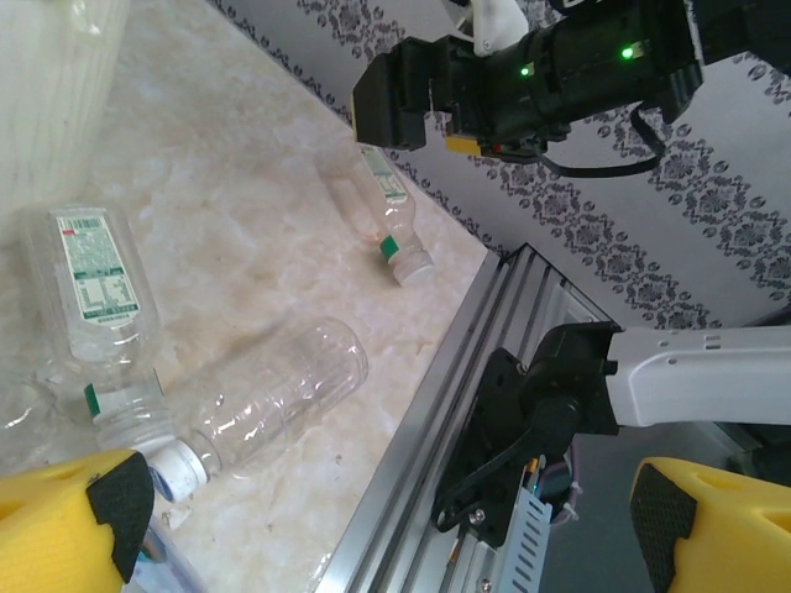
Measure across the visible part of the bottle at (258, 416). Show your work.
Physical span ≈ 7.6 cm
Opposite edges: (229, 363), (279, 454)
Apparent span = √((279 - 229)² + (454 - 363)²) = 104 px
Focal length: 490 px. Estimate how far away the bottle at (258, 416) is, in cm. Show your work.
Depth = focal length × physical span / apparent span = 490 × 7.6 / 104 = 35.8 cm
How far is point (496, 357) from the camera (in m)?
0.520
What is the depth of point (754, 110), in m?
0.493
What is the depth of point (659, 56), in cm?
23.6
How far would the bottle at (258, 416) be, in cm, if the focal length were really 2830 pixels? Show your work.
Depth = focal length × physical span / apparent span = 2830 × 7.6 / 104 = 206.8 cm
